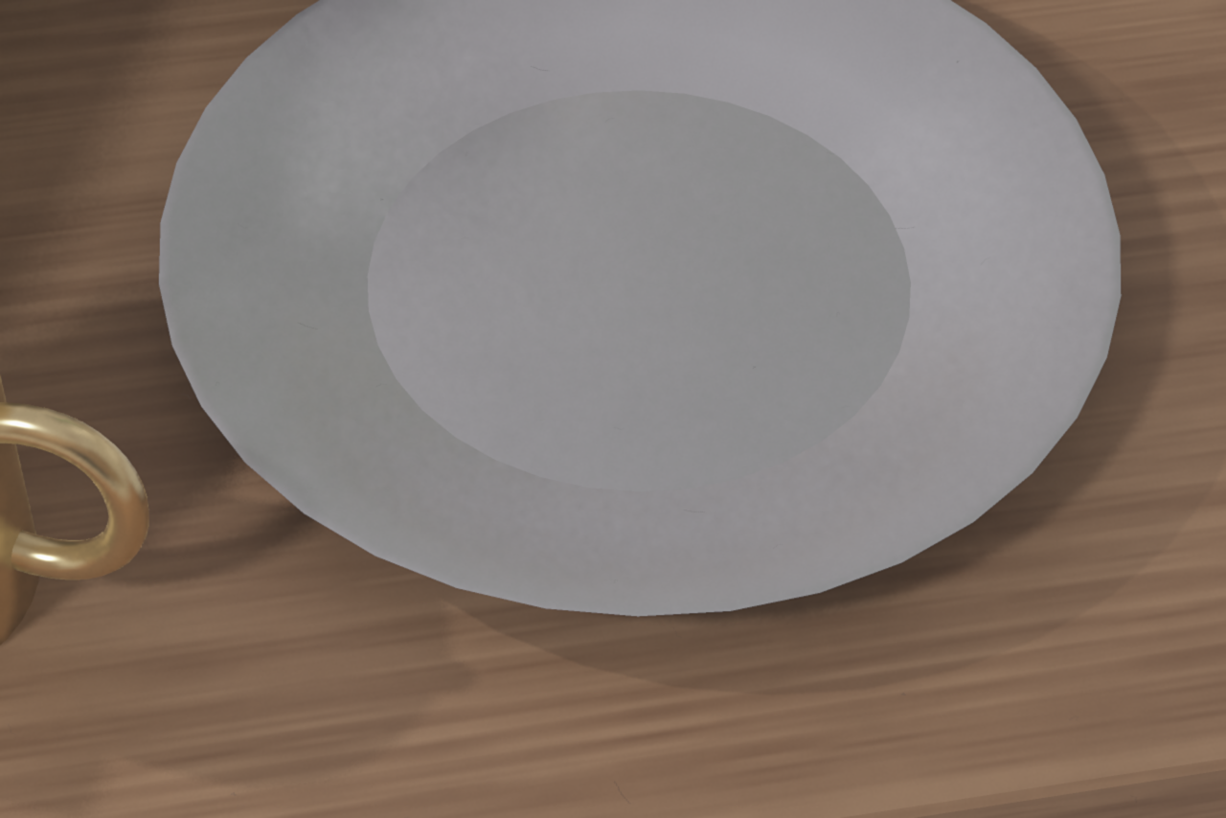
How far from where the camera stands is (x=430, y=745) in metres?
0.74

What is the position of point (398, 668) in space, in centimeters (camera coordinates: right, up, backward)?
(-5.4, -6.6, -75.9)

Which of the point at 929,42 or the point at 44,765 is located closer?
the point at 44,765

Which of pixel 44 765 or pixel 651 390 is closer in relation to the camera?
pixel 44 765

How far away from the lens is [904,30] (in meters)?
0.89

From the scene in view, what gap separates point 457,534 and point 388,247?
0.12m

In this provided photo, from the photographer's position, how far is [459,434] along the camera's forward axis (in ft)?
2.64

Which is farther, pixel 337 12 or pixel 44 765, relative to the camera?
pixel 337 12

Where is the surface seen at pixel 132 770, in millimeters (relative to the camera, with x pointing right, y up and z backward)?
(-118, -89, -738)

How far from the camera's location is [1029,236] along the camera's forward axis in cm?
83.6

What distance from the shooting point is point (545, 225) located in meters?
0.85

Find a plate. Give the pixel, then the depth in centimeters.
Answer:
(640, 286), 83.8 centimeters

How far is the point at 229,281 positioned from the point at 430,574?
12.1cm

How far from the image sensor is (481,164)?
86.9 cm

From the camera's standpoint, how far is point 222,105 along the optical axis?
855 mm

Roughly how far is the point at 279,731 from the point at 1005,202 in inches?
10.18

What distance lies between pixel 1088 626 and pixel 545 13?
0.26 metres

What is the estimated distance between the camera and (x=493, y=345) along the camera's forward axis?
0.82m
